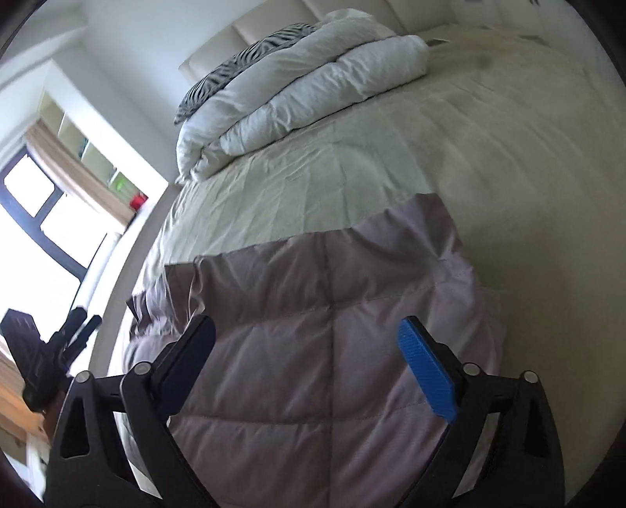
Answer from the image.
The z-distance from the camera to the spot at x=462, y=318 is 13.2cm.
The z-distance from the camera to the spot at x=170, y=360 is 6.6cm.
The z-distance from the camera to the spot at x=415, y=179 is 31.6cm.
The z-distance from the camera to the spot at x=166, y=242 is 72.1cm.
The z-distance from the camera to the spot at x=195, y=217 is 68.4cm.
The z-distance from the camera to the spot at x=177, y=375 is 6.4cm.
